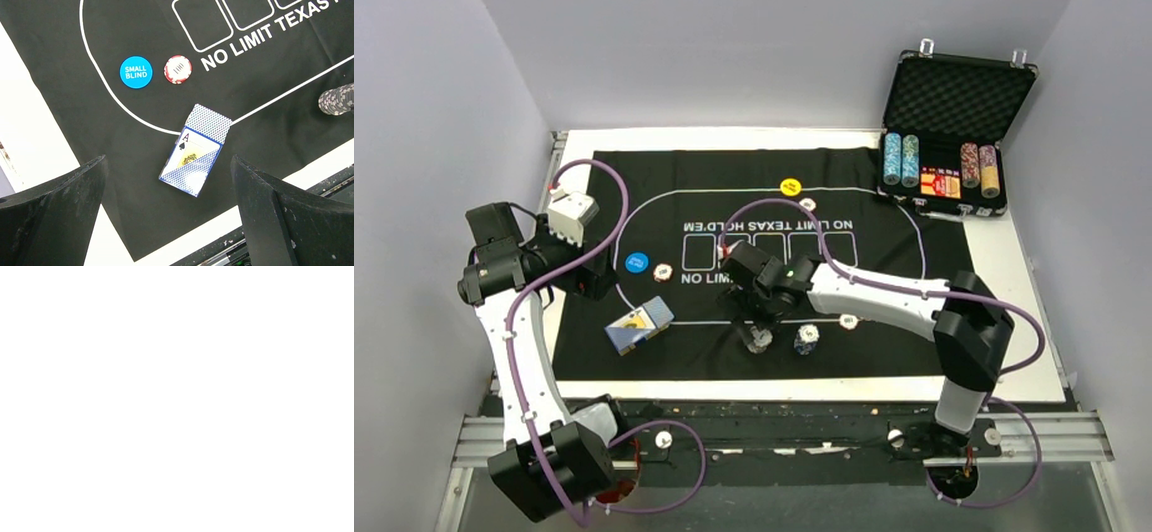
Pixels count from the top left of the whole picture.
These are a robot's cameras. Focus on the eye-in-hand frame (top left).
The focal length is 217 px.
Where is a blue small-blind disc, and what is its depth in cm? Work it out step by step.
Location: (136, 72)
Endpoints: (124, 60), (147, 83)
Apparent span = sqrt((147 - 124)^2 + (83 - 60)^2) = 33 px
Physical span: about 5.1 cm
Depth = focal length * physical span / apparent span = 217 * 5.1 / 33 = 33.5 cm
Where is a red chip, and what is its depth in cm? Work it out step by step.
Location: (177, 68)
Endpoints: (167, 79), (187, 59)
Apparent span = sqrt((187 - 167)^2 + (79 - 59)^2) = 28 px
Physical span: about 4.5 cm
Depth = focal length * physical span / apparent span = 217 * 4.5 / 28 = 34.9 cm
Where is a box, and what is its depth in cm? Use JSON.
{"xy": [195, 150], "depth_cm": 33.0}
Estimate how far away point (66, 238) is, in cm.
9.5
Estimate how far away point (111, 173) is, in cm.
34.2
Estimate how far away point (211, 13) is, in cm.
35.1
